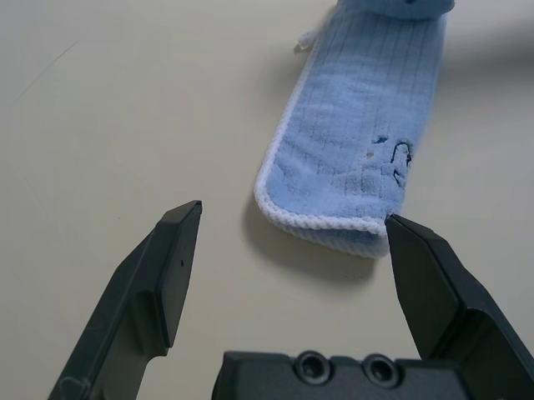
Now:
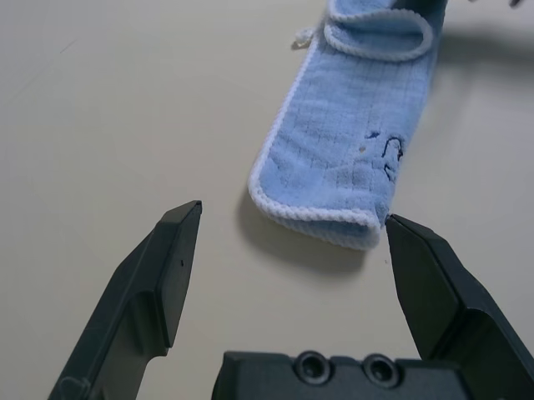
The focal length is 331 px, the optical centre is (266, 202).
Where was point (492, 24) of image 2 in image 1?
[496, 26]
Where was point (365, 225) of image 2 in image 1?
[376, 233]
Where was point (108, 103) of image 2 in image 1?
[109, 109]
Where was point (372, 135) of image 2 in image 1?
[380, 140]
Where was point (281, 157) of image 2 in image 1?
[287, 163]
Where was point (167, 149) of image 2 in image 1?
[170, 155]
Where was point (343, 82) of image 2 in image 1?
[348, 86]
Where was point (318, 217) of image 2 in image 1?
[328, 225]
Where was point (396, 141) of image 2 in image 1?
[404, 146]
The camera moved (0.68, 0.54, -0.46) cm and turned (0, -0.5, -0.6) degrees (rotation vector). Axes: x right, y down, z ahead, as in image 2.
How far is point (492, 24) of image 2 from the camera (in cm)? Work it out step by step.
In image 1: (496, 26)
Lens distortion: small
With the camera's turn undone = (496, 26) rotated by (0, 0.5, 0.6) degrees = (502, 27)
Disparity in x = 502 − 492 = 10 px
Pixels from centre = 502 − 266 = 236 px
Depth = (focal length × move right − pixels from centre × move ahead) ÷ disparity = (331 × 0.68 − 236 × (-0.46)) ÷ 10 = (225.08 − (-108.56)) ÷ 10 = 333.64 ÷ 10 = 33.4 cm
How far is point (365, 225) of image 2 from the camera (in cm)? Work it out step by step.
In image 1: (376, 233)
Lens distortion: small
With the camera's turn undone = (376, 233) rotated by (0, 0.5, 0.6) degrees = (379, 234)
Disparity in x = 379 − 365 = 14 px
Pixels from centre = 379 − 266 = 113 px
Depth = (focal length × move right − pixels from centre × move ahead) ÷ disparity = (331 × 0.68 − 113 × (-0.46)) ÷ 14 = (225.08 − (-51.98)) ÷ 14 = 277.06 ÷ 14 = 19.8 cm
